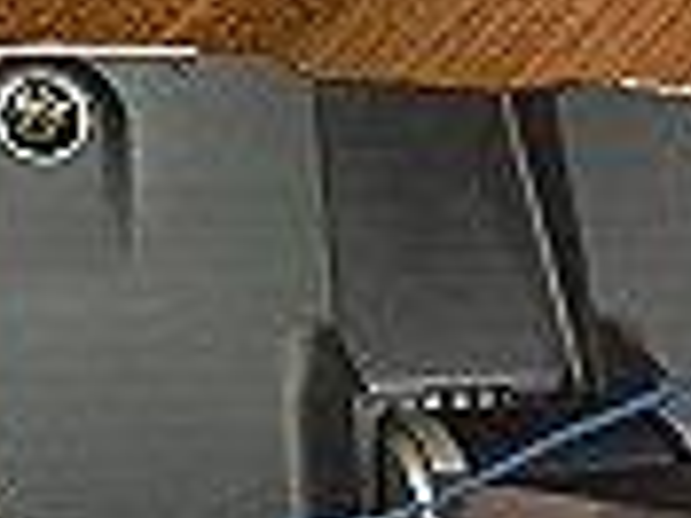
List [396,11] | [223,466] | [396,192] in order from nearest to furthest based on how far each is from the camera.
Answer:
[223,466] → [396,192] → [396,11]

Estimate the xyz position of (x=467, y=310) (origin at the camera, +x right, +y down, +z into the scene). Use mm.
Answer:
(83, 36, 498)

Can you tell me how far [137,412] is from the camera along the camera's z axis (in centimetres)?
38.3

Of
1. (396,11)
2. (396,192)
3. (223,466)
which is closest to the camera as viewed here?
(223,466)

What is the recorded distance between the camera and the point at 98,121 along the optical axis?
0.42 meters

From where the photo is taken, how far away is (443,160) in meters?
0.53

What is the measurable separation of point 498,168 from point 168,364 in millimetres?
292

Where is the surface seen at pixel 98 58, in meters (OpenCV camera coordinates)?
(-0.151, -0.122, 0.430)

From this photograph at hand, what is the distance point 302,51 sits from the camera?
0.79 m

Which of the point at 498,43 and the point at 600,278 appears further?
the point at 498,43

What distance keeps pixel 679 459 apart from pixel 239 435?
22.0cm

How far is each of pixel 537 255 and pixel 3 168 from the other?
36.5 cm

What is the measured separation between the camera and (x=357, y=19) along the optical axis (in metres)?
0.81

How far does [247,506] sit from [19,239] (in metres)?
0.20

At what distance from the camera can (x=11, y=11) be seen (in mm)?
688

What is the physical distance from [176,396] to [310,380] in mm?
75

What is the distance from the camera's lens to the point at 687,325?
526mm

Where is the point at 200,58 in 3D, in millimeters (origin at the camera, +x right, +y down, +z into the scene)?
(-93, -127, 451)

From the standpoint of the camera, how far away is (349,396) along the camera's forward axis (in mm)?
404

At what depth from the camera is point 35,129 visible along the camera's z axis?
1.331 ft

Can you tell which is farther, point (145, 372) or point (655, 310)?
point (655, 310)

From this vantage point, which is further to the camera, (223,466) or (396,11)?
(396,11)

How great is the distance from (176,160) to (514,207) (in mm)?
253
